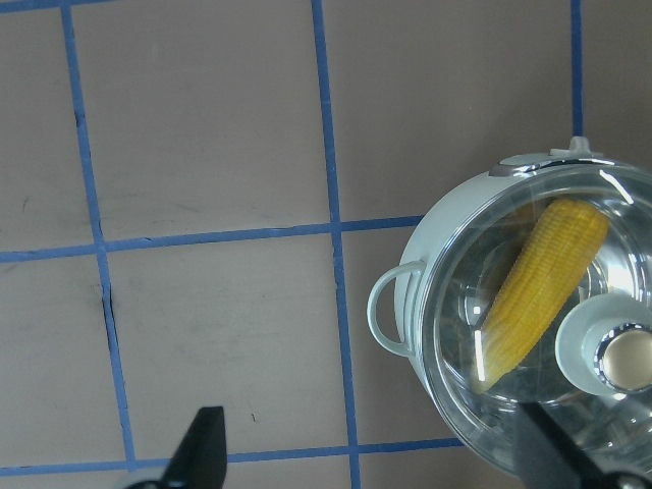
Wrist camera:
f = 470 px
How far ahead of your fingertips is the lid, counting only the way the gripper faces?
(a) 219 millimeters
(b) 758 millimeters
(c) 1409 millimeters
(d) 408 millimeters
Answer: a
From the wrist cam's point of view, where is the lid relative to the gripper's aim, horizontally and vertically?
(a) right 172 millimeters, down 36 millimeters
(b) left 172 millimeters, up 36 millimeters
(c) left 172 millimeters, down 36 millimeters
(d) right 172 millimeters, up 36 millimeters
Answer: d
